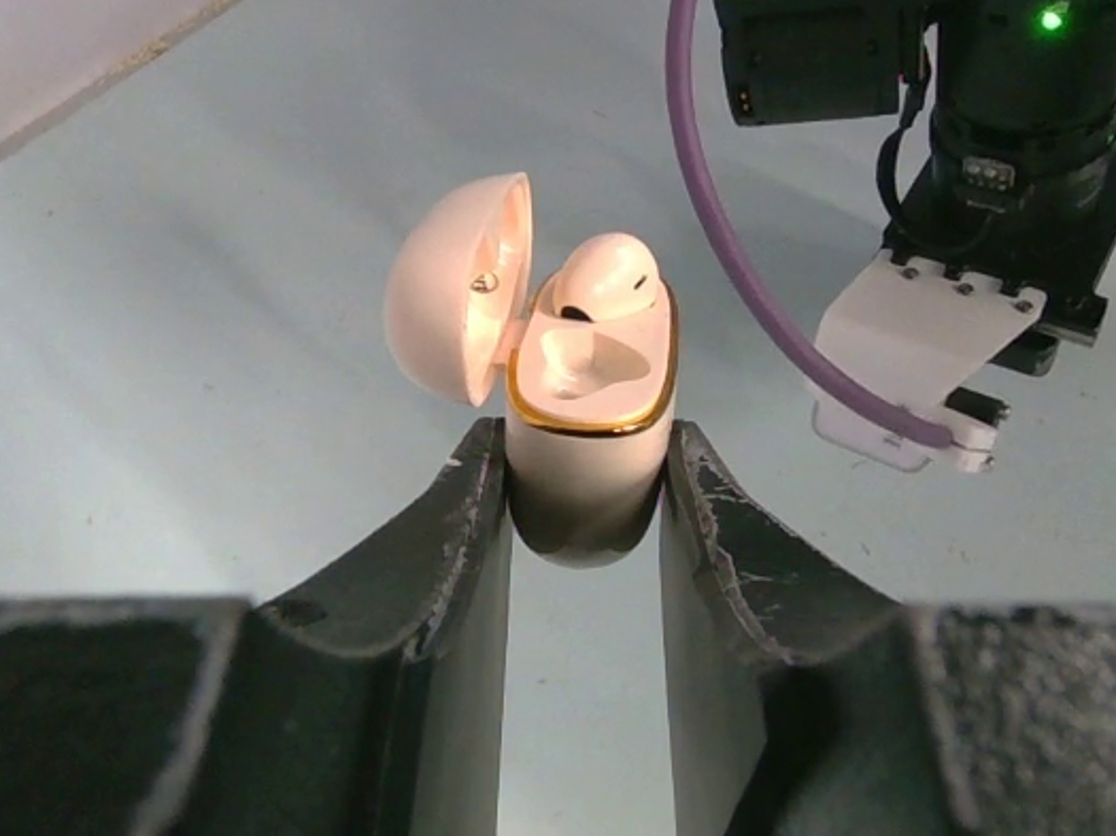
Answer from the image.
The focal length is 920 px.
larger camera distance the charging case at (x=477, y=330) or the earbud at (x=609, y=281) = earbud
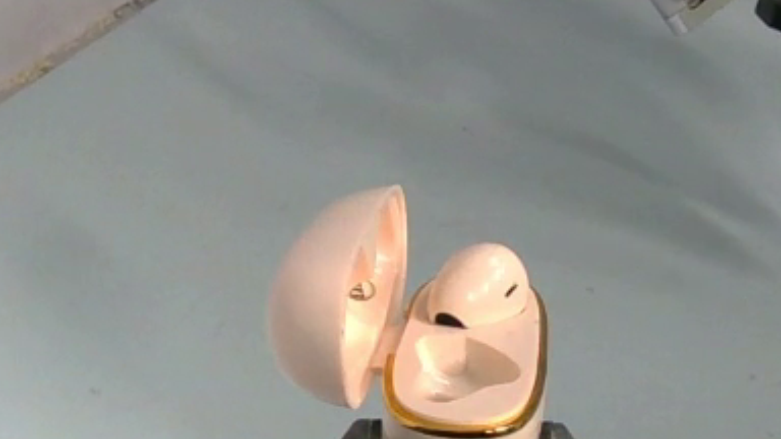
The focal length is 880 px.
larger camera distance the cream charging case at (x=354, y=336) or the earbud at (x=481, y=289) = earbud
